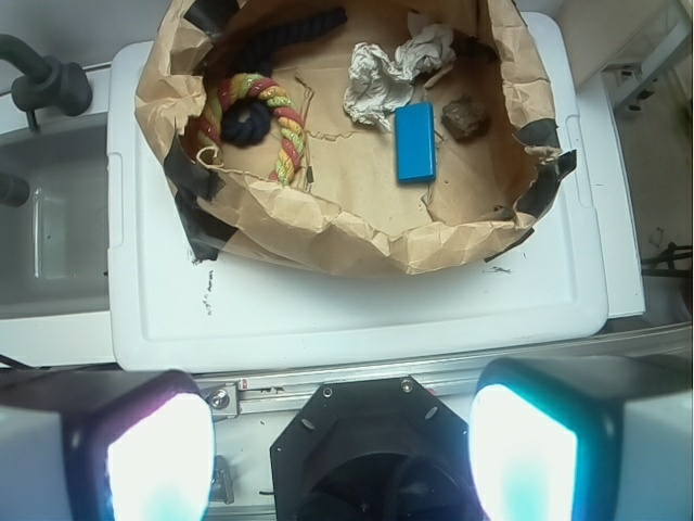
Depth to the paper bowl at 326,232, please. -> 18.9 centimeters
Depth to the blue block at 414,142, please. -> 28.1 centimeters
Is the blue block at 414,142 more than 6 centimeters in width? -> no
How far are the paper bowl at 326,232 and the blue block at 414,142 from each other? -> 14.0 centimeters
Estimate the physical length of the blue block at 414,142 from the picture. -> 6.4 centimeters
